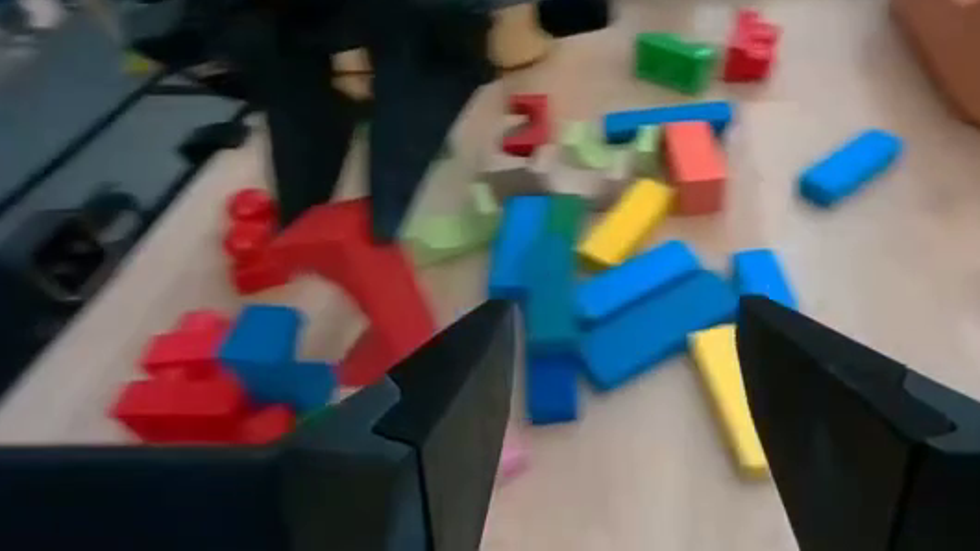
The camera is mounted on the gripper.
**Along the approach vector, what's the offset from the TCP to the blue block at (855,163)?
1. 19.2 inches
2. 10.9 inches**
2

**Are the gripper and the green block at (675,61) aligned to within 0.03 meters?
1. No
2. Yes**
1

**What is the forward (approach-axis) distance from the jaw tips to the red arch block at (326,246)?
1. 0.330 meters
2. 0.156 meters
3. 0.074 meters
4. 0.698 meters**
3

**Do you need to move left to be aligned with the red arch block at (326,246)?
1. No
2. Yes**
2

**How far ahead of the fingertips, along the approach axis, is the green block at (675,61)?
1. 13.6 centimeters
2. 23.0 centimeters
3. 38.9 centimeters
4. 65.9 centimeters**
3

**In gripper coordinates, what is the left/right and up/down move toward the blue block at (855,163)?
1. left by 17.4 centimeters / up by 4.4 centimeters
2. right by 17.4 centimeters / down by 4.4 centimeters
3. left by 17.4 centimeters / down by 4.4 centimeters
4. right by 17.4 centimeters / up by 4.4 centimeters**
2

